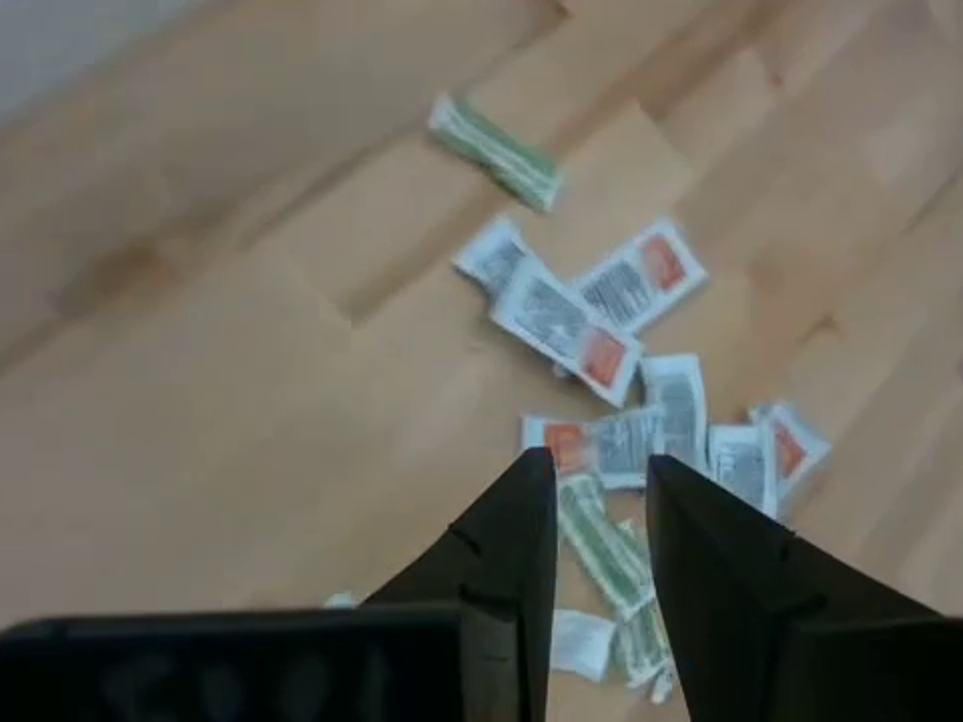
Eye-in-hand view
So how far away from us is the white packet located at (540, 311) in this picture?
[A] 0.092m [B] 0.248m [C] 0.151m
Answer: [B] 0.248m
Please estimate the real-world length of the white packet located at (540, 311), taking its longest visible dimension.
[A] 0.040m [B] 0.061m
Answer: [B] 0.061m
